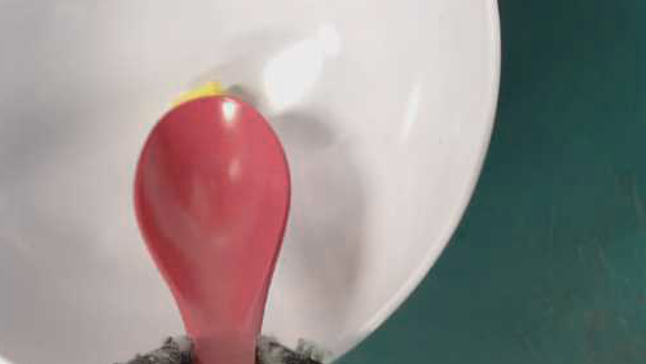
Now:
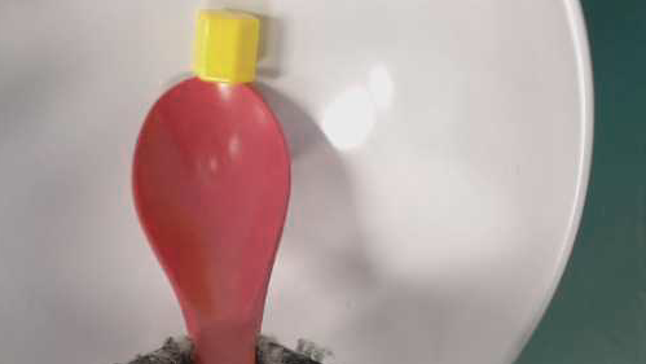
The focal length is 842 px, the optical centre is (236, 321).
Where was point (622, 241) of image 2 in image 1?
[540, 206]
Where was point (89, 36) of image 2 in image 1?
out of view
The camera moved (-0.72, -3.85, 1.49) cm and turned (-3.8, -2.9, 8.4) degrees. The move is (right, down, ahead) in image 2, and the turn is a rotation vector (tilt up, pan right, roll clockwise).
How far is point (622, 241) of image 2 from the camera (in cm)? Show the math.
In image 1: (540, 206)
Lens distortion: small
With the camera's turn undone = (540, 206) rotated by (3.8, 2.9, -8.4) degrees = (568, 98)
Shift in y = 98 - 241 = -143 px
Pixels from centre = 98 - 321 = -223 px
Depth = (focal length * move down - pixels from centre * move ahead) / shift = (842 * (-3.85) - (-223) * 1.49) / (-143) = (-3241.7 - (-332.27)) / (-143) = -2909.43 / (-143) = 20.3 cm
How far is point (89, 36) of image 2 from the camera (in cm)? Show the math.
In image 1: out of view, so can't triangulate
Depth: about 19.5 cm
